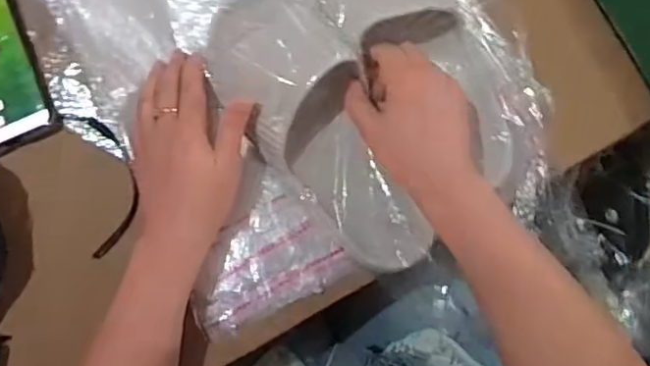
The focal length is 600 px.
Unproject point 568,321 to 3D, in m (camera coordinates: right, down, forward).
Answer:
(0.168, 0.095, 0.430)

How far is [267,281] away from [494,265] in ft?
0.581

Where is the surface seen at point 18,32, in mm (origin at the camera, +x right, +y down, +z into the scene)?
(-265, -130, 506)

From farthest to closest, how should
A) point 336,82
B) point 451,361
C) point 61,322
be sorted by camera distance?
point 451,361
point 61,322
point 336,82

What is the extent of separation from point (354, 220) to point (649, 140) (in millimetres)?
397

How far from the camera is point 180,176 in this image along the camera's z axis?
1.475 ft

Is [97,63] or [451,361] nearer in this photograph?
[97,63]

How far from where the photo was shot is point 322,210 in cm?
49.0

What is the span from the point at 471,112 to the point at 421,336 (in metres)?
0.229

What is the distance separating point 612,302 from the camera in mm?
697

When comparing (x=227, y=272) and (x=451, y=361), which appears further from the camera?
(x=451, y=361)

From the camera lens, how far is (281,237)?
19.62 inches

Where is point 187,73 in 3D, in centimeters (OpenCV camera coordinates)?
(-11.3, -9.0, 48.5)

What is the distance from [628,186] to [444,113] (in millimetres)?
390

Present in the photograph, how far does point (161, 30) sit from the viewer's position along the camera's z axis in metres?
0.518

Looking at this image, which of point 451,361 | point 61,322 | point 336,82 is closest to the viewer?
point 336,82

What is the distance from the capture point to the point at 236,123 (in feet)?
1.493

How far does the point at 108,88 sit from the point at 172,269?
0.172 m

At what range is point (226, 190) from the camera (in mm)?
464

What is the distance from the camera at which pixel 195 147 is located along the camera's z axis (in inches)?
17.78

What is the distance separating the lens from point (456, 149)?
441 millimetres

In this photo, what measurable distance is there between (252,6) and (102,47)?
0.134 m
